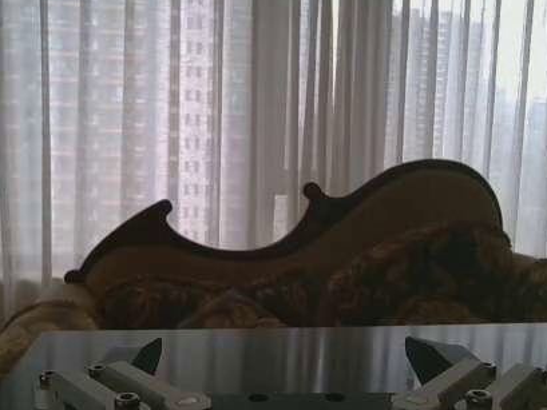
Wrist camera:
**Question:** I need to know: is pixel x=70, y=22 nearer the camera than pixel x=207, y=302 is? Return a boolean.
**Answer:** False

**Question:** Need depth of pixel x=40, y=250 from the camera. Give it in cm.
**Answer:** Roughly 235 centimeters.

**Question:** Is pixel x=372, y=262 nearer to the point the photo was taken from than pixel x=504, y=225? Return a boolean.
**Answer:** True

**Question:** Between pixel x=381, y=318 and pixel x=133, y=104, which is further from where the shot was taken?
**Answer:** The more distant is pixel x=133, y=104.

